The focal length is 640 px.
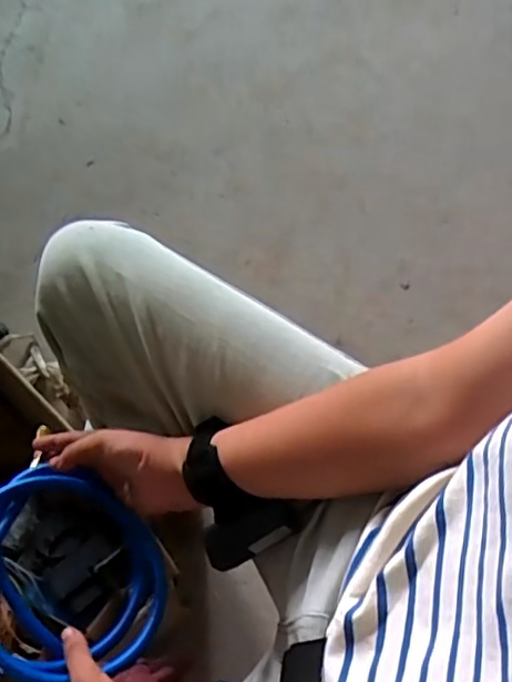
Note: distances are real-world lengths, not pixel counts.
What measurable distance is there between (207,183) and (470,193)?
1.523 feet

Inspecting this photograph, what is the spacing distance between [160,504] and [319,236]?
750 mm

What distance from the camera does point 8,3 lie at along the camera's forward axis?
146.5 centimetres

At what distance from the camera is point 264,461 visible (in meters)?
0.437

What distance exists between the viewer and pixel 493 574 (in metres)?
0.262

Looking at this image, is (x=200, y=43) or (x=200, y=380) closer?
(x=200, y=380)

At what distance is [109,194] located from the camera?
121.1cm

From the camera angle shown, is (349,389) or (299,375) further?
(299,375)

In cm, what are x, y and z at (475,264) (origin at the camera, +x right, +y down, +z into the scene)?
(37.7, -12.8, 116.5)

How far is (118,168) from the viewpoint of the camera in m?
1.231

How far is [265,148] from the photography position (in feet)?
4.019

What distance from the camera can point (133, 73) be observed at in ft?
4.566

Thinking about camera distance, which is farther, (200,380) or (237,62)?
(237,62)

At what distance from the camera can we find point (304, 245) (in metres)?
1.163

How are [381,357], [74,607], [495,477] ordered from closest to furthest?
[495,477]
[74,607]
[381,357]

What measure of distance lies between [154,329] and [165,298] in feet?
0.091

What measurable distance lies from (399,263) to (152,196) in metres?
0.462

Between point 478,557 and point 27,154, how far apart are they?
1.194m

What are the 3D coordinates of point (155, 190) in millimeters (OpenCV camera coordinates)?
(-187, -276, 1217)

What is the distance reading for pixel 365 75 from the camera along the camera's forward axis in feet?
4.445

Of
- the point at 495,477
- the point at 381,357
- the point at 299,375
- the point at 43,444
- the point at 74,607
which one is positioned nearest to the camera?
the point at 495,477

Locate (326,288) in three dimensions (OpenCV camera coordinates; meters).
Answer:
(0.119, -0.087, 1.141)

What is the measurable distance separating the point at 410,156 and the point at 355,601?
109.1 centimetres
